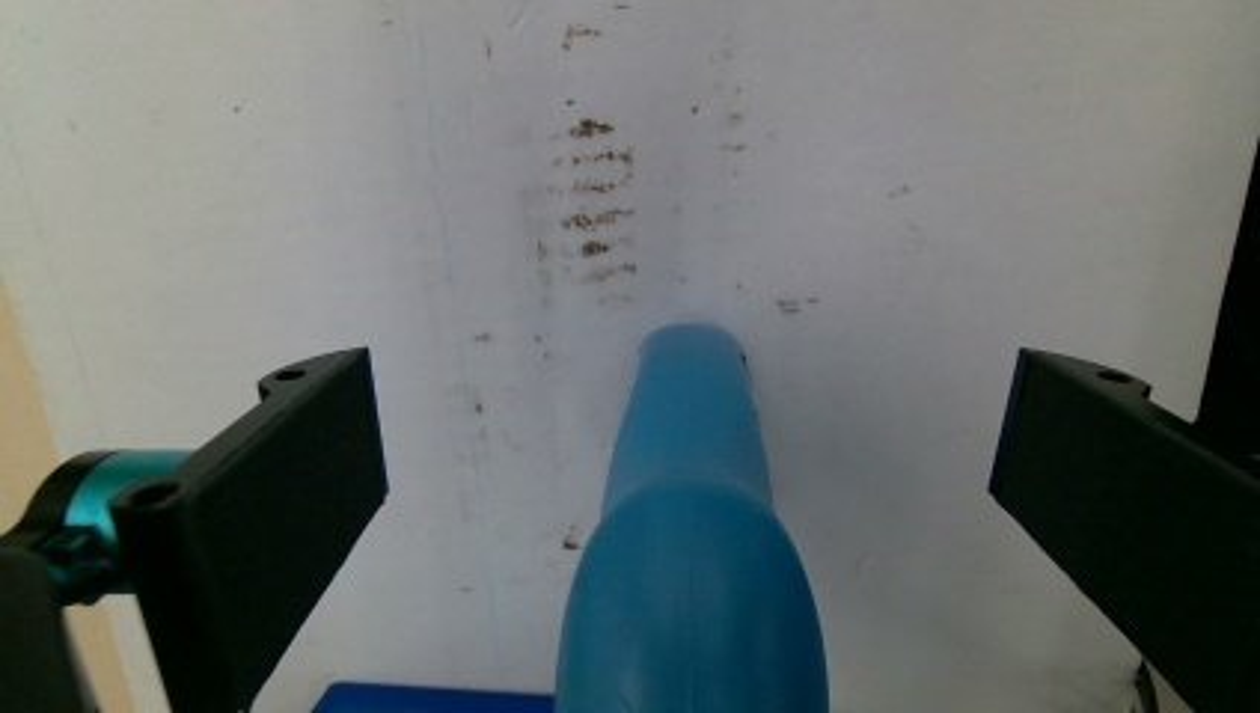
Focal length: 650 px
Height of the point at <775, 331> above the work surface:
0 in
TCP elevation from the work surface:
6 in
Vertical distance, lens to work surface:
10 in
